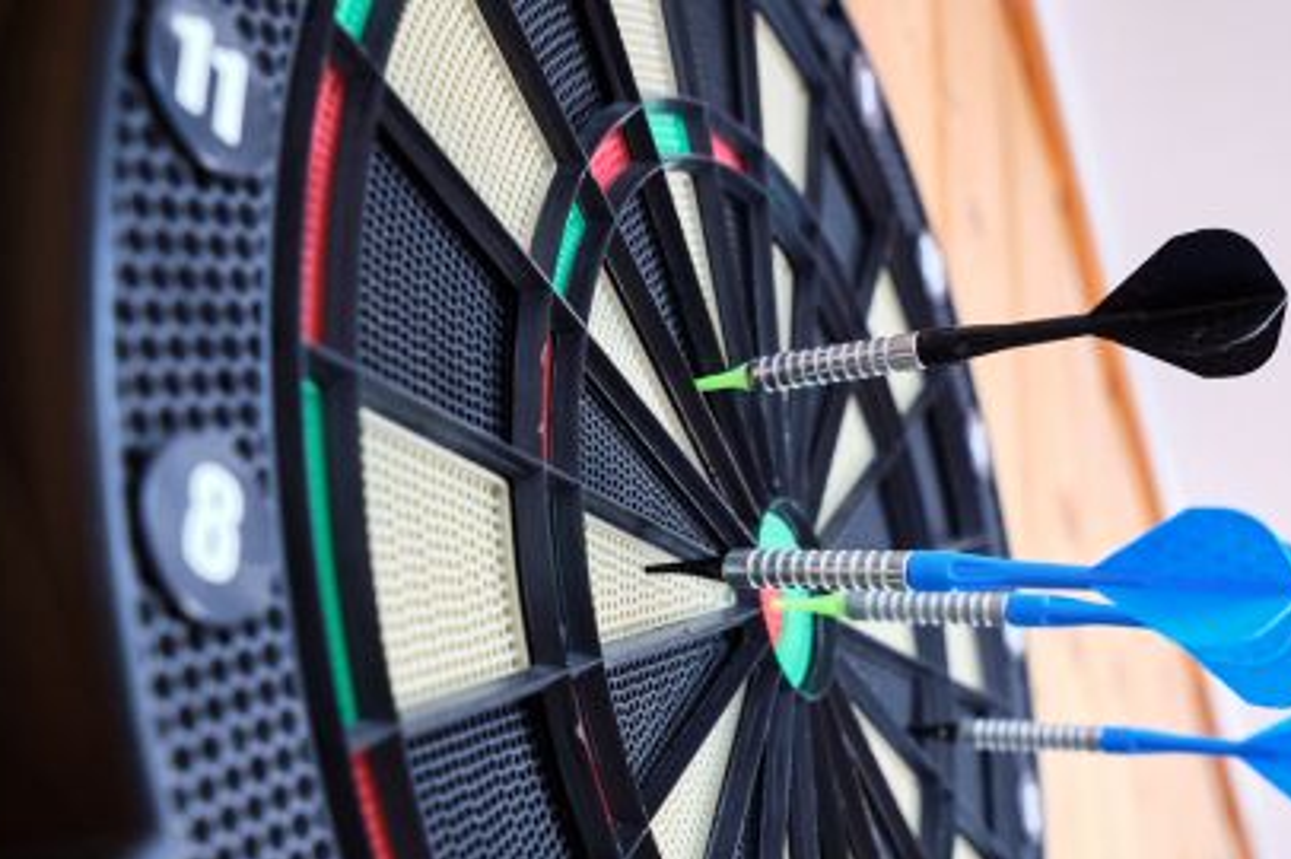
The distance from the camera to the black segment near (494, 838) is 0.530 m.
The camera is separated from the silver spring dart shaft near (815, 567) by 0.626 m.
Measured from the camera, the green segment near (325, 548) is 0.489 m away.
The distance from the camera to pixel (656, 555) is 0.621 m.
